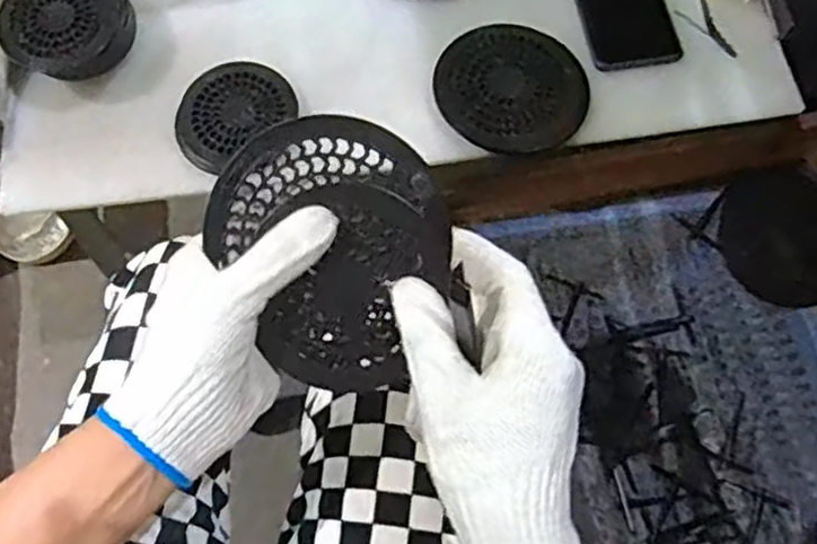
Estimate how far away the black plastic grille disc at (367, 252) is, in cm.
38.1
